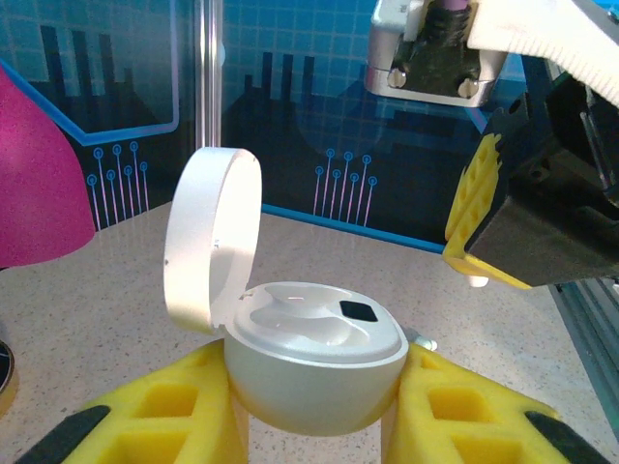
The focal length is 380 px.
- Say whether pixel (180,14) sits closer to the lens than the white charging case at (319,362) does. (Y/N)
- N
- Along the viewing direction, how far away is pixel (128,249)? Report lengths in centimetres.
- 56.8cm
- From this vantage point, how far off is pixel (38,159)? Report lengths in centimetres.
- 23.4cm
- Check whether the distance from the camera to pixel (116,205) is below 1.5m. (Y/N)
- Y
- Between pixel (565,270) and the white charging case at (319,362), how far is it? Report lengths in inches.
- 4.9in
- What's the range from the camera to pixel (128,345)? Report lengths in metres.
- 0.382m
